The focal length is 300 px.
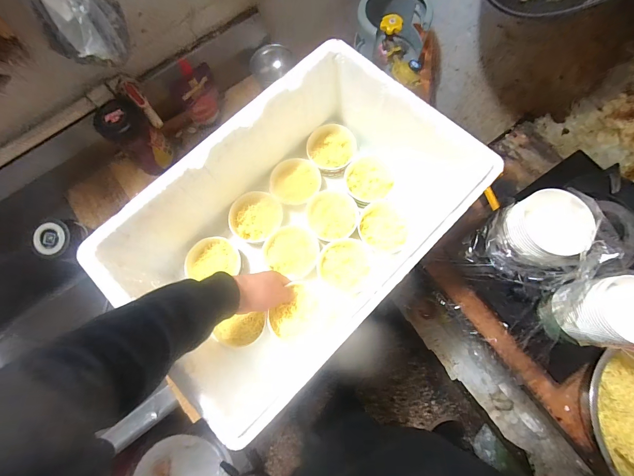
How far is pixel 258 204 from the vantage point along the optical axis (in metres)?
0.601

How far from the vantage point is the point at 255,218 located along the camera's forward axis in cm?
59.9

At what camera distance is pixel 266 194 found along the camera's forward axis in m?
0.600

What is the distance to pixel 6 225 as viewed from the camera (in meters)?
0.697

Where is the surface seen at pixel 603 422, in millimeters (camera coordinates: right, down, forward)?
(541, 350, 566)

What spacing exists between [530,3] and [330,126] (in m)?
0.401

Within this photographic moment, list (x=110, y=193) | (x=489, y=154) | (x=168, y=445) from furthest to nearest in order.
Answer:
(x=168, y=445) > (x=110, y=193) > (x=489, y=154)

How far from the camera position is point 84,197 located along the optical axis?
0.693 meters

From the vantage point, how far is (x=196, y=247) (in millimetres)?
584

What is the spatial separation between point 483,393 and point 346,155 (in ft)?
3.327

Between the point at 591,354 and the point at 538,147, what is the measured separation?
0.531m

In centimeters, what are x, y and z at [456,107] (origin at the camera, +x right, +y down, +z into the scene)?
(46.1, -43.1, 99.2)

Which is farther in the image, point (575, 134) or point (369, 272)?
point (575, 134)

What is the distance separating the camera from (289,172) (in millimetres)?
623

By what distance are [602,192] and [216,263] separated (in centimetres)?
81.3

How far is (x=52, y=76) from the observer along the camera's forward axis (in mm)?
533

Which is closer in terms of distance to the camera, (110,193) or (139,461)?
(110,193)

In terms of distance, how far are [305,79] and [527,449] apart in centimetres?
138.5

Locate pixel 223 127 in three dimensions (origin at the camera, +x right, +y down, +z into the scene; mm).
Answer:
(-145, -171, 463)

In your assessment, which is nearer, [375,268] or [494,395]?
[375,268]

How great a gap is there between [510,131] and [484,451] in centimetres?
117.6

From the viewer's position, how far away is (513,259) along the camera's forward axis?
550 millimetres

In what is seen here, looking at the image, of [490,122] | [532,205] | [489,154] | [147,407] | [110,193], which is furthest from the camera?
[490,122]
